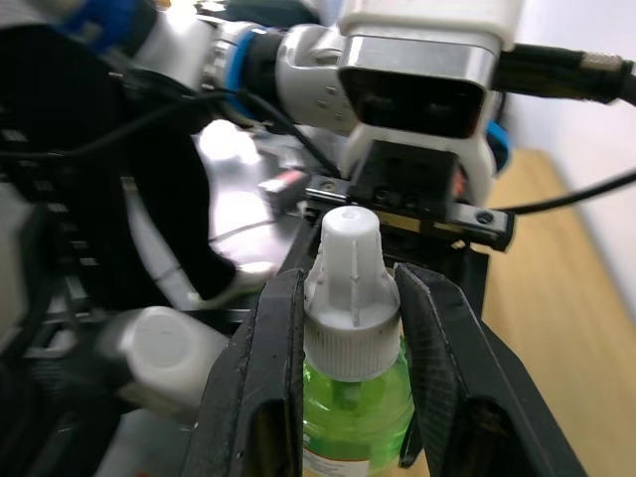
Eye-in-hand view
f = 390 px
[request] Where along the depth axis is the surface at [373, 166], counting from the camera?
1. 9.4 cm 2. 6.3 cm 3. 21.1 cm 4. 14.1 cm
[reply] 4
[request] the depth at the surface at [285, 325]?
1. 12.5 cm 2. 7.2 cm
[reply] 2
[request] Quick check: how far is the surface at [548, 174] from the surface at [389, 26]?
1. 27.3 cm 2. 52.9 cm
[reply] 2
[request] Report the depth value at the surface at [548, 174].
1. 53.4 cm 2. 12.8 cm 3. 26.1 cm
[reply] 1
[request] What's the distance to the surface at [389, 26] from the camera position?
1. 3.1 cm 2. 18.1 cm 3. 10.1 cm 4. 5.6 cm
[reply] 3
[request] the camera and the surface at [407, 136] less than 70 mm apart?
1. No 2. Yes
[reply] 1
